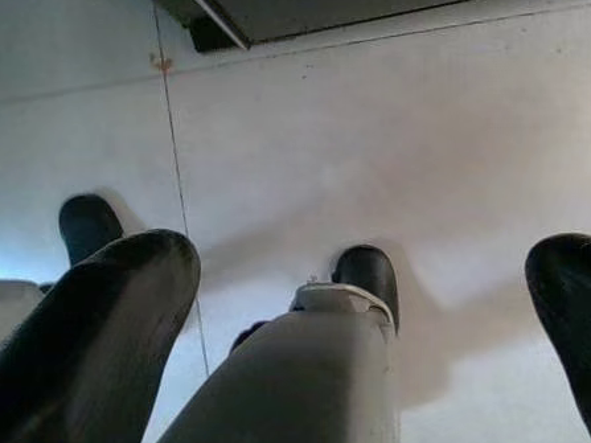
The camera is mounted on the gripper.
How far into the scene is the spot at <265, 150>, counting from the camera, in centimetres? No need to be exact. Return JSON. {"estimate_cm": 58}
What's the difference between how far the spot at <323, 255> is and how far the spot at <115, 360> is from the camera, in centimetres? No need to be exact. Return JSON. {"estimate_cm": 51}
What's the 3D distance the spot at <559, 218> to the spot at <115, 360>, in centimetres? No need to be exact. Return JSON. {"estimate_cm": 56}
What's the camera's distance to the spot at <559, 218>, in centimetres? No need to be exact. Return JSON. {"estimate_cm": 54}
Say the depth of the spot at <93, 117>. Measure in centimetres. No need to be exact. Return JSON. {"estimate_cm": 60}
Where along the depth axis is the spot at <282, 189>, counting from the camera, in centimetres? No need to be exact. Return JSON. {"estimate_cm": 58}
